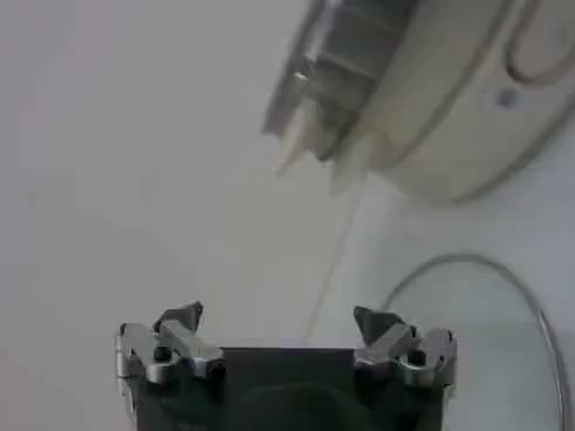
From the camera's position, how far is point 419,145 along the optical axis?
0.372 meters

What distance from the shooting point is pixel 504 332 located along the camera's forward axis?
279 mm

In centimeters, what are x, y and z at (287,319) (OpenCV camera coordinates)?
(-0.1, 18.6, 69.4)

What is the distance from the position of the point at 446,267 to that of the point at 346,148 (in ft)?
0.475

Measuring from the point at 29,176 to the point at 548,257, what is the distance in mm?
738

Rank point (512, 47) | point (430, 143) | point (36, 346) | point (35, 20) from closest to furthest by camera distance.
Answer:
1. point (512, 47)
2. point (430, 143)
3. point (36, 346)
4. point (35, 20)

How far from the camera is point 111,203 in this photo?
0.669 m

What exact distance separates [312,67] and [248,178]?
1.356 feet

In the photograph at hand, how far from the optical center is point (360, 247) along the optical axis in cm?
58.6

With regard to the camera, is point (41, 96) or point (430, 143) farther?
point (41, 96)

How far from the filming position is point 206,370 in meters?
0.121

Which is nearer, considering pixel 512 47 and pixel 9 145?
pixel 512 47

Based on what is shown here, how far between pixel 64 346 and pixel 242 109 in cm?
52.5

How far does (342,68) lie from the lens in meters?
0.314

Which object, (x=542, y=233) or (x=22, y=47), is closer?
(x=542, y=233)

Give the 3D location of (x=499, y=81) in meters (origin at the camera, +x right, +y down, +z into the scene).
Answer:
(0.163, -0.104, 0.309)

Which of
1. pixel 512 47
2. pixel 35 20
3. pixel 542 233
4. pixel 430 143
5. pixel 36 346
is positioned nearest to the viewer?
pixel 542 233

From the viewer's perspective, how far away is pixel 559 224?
26.5cm

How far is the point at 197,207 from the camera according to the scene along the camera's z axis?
2.274ft

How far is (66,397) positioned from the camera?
623mm

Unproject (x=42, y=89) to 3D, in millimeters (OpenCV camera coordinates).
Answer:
(-441, -227, 663)

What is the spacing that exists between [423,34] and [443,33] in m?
0.014

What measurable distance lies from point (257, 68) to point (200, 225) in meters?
0.320
